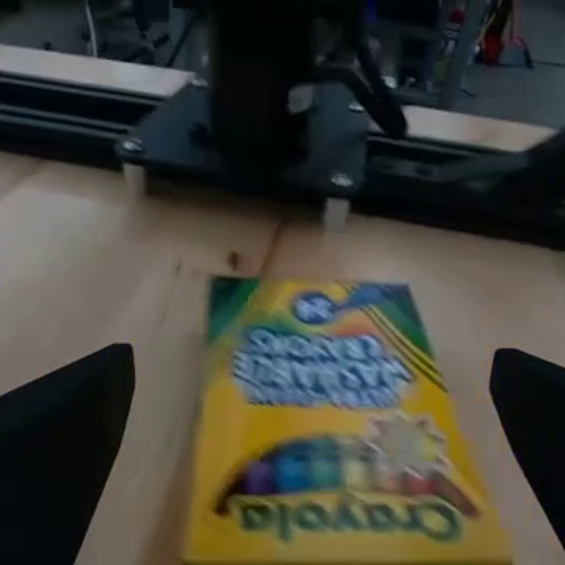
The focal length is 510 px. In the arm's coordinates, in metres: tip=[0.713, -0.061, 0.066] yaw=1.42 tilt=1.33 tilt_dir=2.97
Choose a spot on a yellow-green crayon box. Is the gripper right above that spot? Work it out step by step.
Yellow-green crayon box: pixel (328, 424)
Spot straight below the gripper: (306, 459)
Offset right in the picture ≈ 0.006 m
Offset up in the picture ≈ 0.011 m
Picture right, in the arm's axes = (cos(yaw), sin(yaw)) = (cos(1.42), sin(1.42)) = (0.150, 0.989)
Picture up, in the arm's axes = (-sin(yaw), cos(yaw)) = (-0.989, 0.150)
Move = offset right × picture right + offset up × picture up = 0.006 × (0.150, 0.989) + 0.011 × (-0.989, 0.150) = (-0.010, 0.008) m
New position = tip + move = (0.713, -0.061) + (-0.010, 0.008) = (0.703, -0.053) m
Length of the move = √((-0.010)² + 0.008²) = 0.013 m
Lined up (within 0.02 m)? 0.013 < 0.02, so yes
